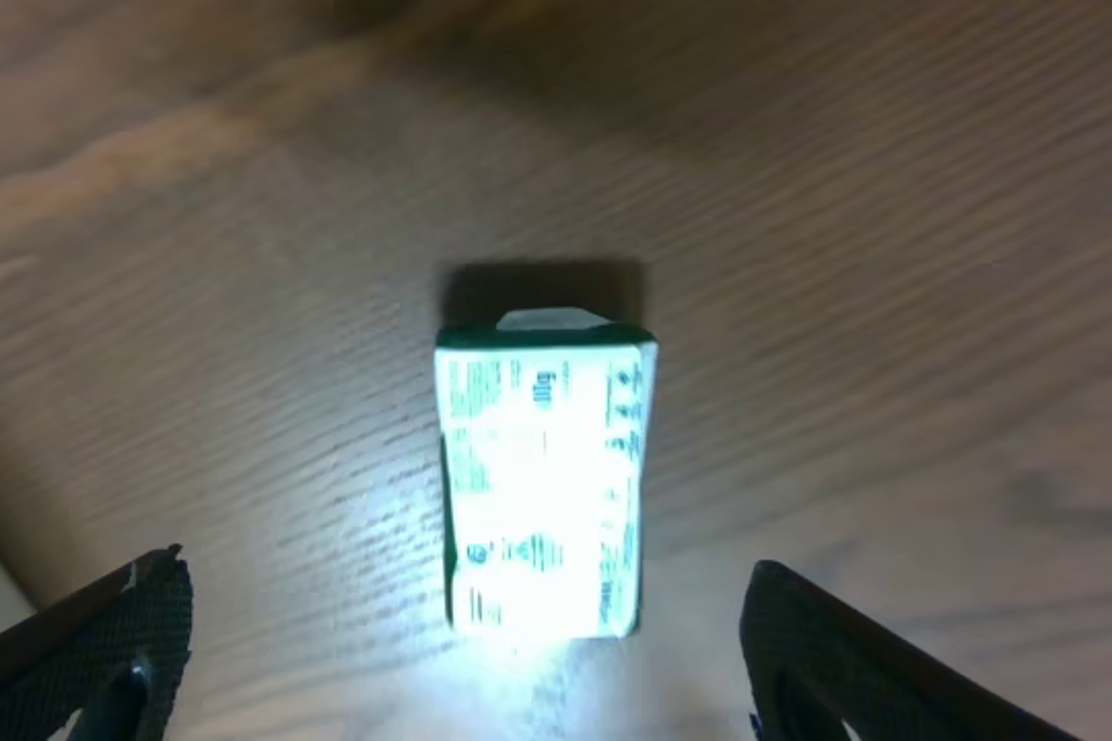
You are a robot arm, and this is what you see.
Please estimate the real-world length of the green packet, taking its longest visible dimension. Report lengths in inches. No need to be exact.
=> 4 inches
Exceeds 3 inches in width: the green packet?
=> No
